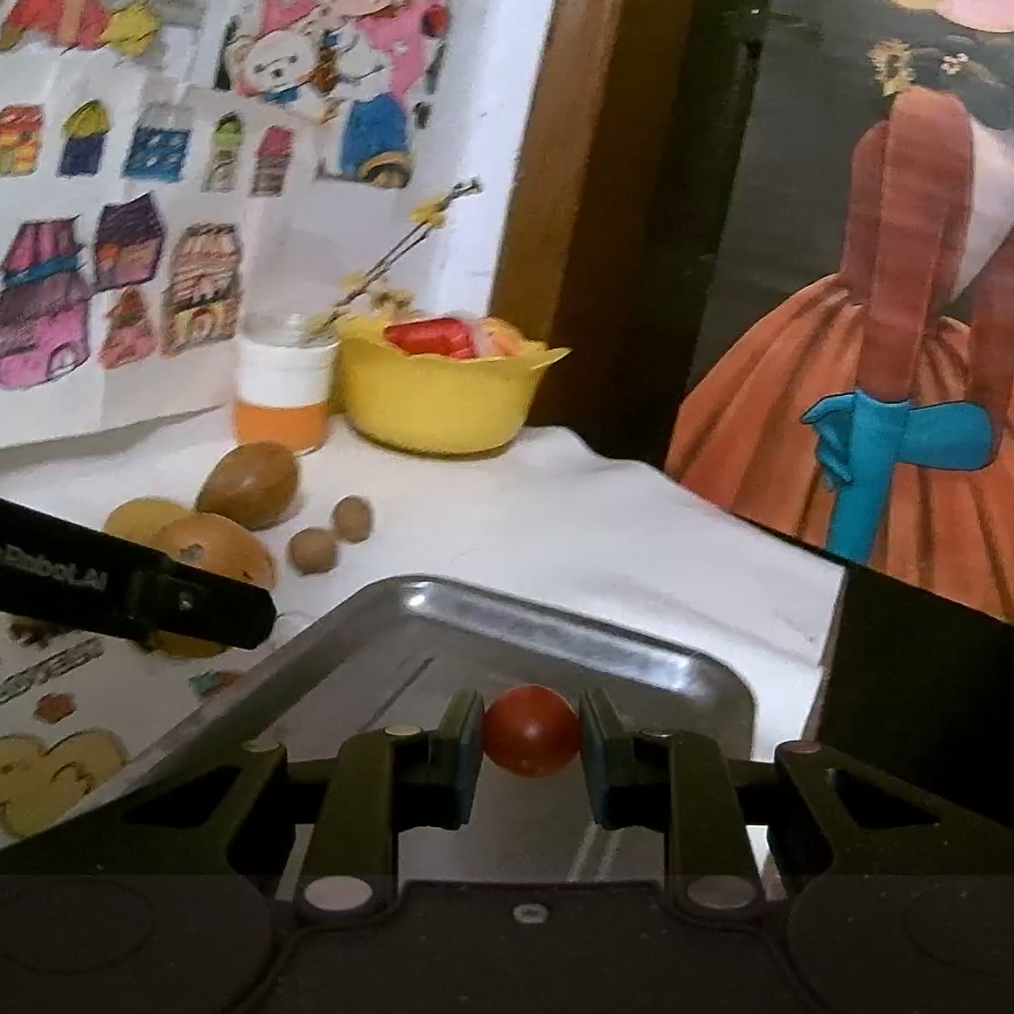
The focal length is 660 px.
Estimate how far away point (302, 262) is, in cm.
51.4
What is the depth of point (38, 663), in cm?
23.4
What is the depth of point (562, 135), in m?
0.579
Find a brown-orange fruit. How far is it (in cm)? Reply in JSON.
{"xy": [218, 553], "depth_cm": 17.8}
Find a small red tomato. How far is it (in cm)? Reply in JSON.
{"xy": [531, 730], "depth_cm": 13.3}
